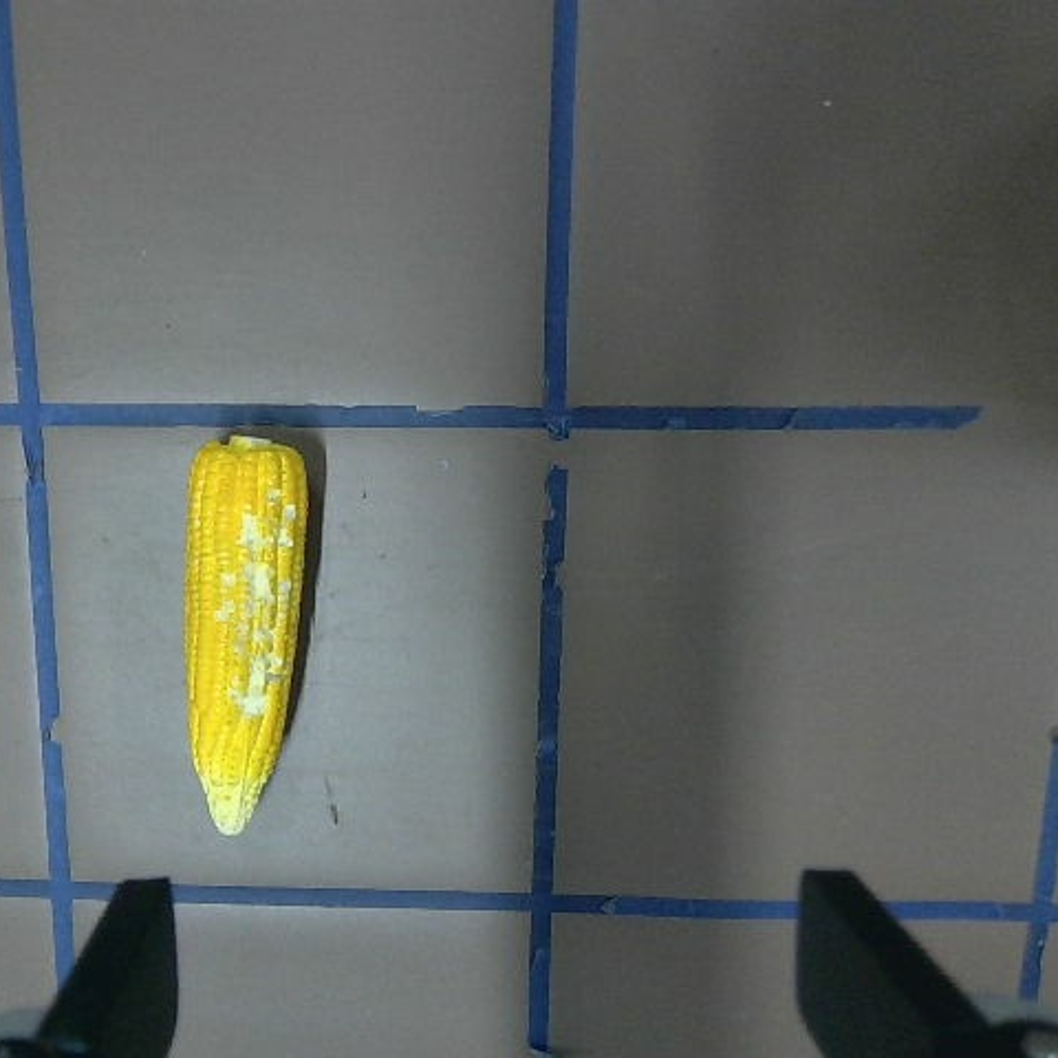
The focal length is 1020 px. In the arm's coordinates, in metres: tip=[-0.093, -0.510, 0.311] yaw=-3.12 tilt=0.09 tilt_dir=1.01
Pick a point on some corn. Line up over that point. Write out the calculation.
Corn: pixel (247, 512)
Spot straight below the gripper: (460, 531)
Error right in the picture ~ -0.090 m
Error up in the picture ~ 0.016 m
Picture right, in the arm's axes = (cos(yaw), sin(yaw)) = (cos(-3.12), sin(-3.12)) = (-1.000, -0.022)
Picture up, in the arm's axes = (-sin(yaw), cos(yaw)) = (0.022, -1.000)
Move = error right * picture right + error up * picture up = -0.090 * (-1.000, -0.022) + 0.016 * (0.022, -1.000) = (0.090, -0.014) m
Target = tip + move = (-0.093, -0.510) + (0.090, -0.014) = (-0.003, -0.524) m
Distance to move = sqrt(0.090**2 + (-0.014)**2) = 0.091 m
Already lined up (within 0.02 m)? 0.091 >= 0.02, so no
